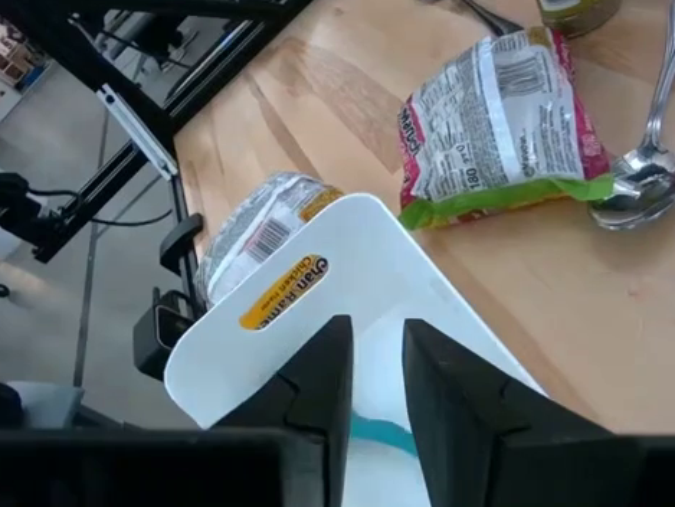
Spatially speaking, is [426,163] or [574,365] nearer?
[574,365]

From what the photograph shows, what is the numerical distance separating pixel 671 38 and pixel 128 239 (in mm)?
3136

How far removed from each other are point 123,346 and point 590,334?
8.182ft

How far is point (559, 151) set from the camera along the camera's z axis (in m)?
0.234

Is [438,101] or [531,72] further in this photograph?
[438,101]

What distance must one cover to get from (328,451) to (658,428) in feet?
0.548

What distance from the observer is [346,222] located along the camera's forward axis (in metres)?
0.224

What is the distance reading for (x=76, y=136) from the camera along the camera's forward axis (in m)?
4.601

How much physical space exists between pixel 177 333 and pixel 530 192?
0.245 m

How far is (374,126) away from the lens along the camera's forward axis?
38.6 centimetres

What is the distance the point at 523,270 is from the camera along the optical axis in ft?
0.785

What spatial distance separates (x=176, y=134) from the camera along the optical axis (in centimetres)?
66.8

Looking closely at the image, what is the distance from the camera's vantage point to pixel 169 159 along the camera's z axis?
59.7 cm

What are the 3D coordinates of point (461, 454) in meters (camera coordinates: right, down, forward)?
(0.019, 0.030, 0.070)

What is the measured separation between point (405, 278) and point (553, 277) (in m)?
0.073

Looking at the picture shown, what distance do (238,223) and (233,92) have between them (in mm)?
345

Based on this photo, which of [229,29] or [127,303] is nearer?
[229,29]

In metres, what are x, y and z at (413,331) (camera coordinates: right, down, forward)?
(0.015, 0.016, 0.095)

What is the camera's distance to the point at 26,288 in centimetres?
363.7

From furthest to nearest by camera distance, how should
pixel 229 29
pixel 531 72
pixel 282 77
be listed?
pixel 229 29 → pixel 282 77 → pixel 531 72

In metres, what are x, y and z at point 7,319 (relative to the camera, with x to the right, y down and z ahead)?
(-2.520, 0.500, 3.540)

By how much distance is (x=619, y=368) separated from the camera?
190 millimetres

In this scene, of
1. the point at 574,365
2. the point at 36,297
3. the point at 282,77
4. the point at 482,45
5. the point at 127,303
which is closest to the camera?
the point at 574,365
